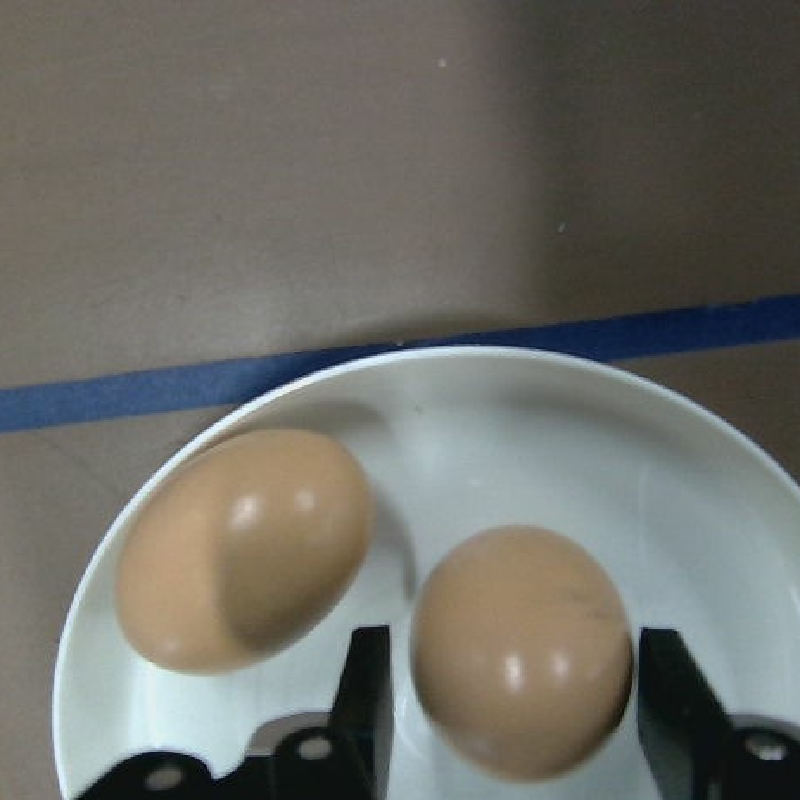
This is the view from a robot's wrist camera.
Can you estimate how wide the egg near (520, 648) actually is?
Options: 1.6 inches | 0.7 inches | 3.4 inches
1.6 inches
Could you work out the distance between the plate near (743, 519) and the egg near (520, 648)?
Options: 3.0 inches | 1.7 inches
3.0 inches
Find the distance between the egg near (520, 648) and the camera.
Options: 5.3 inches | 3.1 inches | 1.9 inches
5.3 inches
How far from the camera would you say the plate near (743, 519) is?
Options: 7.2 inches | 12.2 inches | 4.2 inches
7.2 inches
